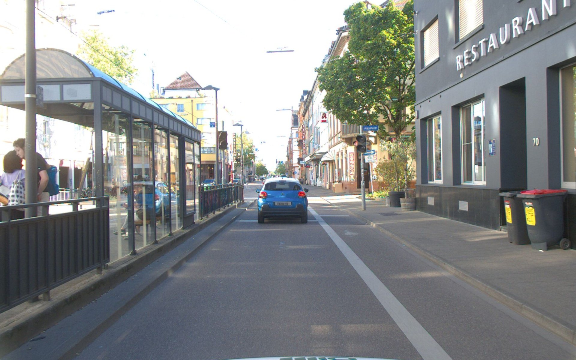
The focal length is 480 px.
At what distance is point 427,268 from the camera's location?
26.7 ft

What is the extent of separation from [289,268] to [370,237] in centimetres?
439

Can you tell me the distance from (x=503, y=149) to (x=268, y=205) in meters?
7.14

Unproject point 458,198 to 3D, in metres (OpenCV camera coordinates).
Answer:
(4.95, 0.60, 14.50)

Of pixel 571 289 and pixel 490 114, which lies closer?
pixel 571 289

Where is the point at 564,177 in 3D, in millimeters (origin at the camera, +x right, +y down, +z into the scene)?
(5422, 12, 9668)

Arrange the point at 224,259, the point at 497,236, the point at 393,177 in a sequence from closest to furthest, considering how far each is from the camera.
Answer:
1. the point at 224,259
2. the point at 497,236
3. the point at 393,177

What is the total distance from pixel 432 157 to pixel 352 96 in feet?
35.2

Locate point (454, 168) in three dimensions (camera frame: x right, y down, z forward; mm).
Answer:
(5022, -264, 14987)

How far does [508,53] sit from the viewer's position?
11.4m

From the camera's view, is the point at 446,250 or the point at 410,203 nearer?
the point at 446,250

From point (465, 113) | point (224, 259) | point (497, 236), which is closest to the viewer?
point (224, 259)

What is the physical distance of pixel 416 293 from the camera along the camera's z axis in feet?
21.1

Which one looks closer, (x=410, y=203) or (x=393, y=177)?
(x=410, y=203)

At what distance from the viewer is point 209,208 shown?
595 inches

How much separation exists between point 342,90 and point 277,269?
870 inches

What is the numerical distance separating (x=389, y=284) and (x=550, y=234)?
380cm

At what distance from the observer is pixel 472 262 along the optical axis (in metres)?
8.07

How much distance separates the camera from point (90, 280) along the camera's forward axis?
5.90m

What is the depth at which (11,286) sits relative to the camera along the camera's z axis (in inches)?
166

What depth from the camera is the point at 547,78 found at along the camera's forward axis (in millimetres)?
9792

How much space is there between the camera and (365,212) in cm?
1851

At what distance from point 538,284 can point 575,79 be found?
5.36m
